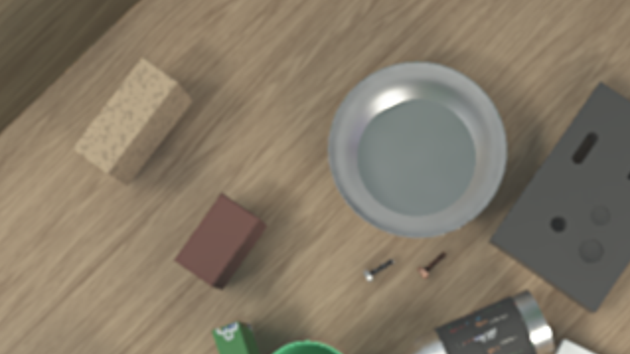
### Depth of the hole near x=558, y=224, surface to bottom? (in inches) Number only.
0.6

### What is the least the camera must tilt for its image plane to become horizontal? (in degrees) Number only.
10

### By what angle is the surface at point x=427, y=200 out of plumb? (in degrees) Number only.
90

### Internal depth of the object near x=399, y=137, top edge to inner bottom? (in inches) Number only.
1.6

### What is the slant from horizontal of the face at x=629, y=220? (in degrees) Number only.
0

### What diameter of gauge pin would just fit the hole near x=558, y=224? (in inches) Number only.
0.5

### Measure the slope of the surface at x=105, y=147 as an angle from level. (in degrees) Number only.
0

